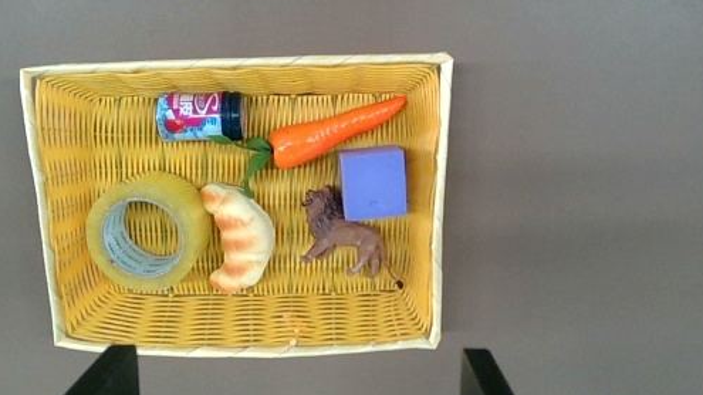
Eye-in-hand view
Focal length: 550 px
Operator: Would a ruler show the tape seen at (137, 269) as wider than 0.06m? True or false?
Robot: True
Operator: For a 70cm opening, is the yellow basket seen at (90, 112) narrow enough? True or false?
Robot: True
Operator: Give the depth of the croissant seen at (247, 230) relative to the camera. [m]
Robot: About 0.541m.
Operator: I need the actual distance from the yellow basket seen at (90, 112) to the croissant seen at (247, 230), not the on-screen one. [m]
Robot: They're about 0.203m apart.
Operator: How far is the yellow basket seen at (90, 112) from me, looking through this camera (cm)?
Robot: Roughly 55.9cm from the viewpoint.
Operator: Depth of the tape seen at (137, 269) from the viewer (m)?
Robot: Close to 0.551m.
